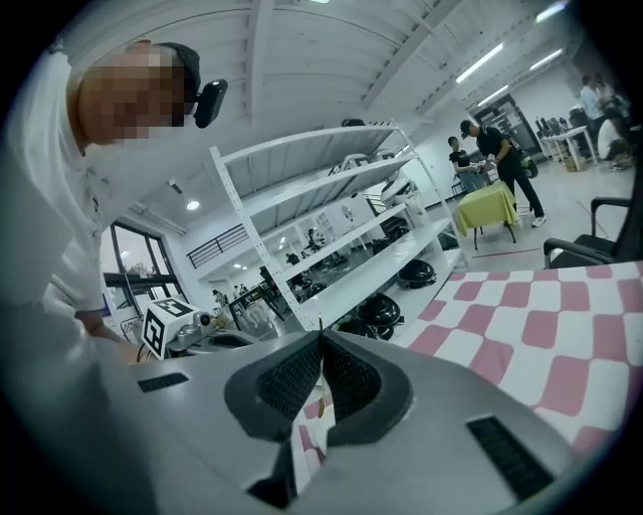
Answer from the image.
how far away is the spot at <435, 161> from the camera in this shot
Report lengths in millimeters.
Depth: 3679 mm.
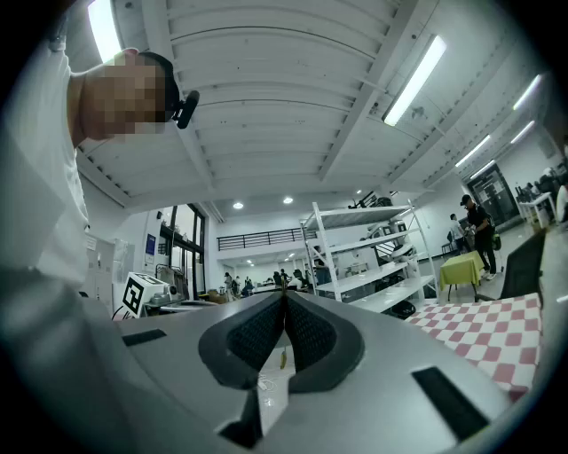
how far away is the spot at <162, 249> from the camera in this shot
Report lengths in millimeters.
Depth: 3103 mm.
